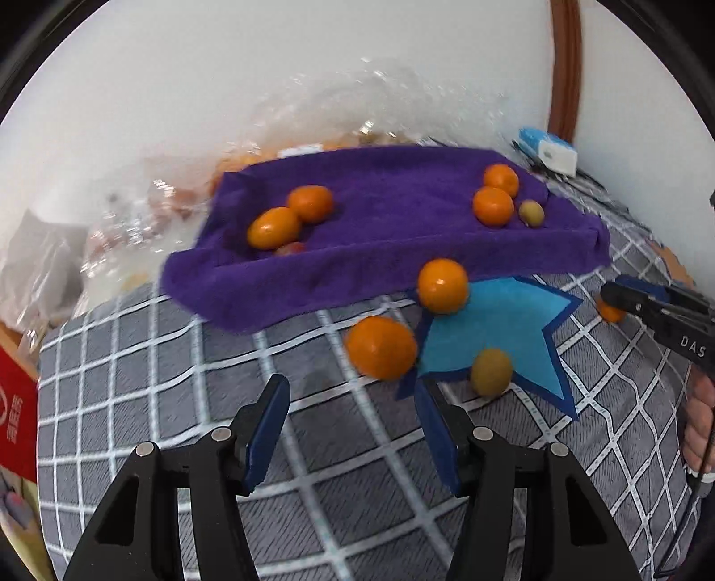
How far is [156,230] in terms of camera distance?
22.4 centimetres

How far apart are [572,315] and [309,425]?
0.200 meters

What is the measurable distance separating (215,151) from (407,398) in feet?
1.462

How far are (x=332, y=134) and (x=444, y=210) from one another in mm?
214

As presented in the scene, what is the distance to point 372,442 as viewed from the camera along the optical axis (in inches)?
4.77

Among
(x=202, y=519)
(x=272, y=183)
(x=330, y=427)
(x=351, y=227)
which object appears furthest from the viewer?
(x=272, y=183)

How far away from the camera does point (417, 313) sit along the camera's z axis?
0.558ft

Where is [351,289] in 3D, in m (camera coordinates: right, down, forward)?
(-0.001, -0.012, 0.169)

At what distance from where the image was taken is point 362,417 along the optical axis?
0.130 metres

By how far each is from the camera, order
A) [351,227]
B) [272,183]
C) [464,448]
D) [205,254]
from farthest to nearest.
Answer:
[272,183] → [351,227] → [205,254] → [464,448]

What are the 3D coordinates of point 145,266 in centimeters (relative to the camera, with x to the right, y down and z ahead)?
(-20.3, -4.2, 21.1)

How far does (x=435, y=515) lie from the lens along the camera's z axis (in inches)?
3.66

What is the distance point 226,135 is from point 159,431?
1.373ft

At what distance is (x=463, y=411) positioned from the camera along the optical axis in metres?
0.084

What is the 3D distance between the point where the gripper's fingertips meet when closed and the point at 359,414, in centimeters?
1.8

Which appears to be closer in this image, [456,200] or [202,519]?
[202,519]

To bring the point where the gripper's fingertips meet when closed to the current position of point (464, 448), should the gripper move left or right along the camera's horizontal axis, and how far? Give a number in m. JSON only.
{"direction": "right", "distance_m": 0.032}

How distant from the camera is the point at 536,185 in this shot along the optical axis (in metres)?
0.239

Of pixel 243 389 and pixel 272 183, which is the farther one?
pixel 272 183

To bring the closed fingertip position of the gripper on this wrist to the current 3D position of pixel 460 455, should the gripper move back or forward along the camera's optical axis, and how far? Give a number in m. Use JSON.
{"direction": "back", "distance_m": 0.064}

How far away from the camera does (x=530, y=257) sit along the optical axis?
177 mm

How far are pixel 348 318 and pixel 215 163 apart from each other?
0.920 feet

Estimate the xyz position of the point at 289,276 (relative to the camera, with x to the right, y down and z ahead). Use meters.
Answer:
(-0.036, -0.019, 0.153)

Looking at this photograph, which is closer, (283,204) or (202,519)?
(202,519)

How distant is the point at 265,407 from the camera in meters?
0.087

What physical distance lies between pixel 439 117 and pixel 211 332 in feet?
1.409

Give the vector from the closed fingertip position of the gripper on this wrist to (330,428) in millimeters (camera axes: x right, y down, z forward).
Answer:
(-11, 24, -3)
